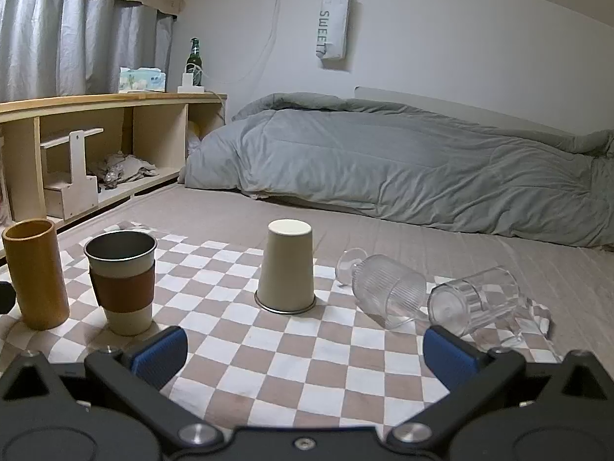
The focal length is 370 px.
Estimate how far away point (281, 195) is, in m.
1.159
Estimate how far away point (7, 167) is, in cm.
61.6
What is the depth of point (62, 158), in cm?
77.3
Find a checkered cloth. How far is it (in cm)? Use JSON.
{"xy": [325, 369], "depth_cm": 36.8}
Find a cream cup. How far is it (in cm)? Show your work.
Position in the image: (288, 266)
Edges: (285, 219), (285, 313)
Apparent size = 313 − 219 = 94 px
Real size ≈ 12.1 cm
Depth = focal length × real size ÷ apparent size = 370 × 12.1 ÷ 94 = 47.6 cm
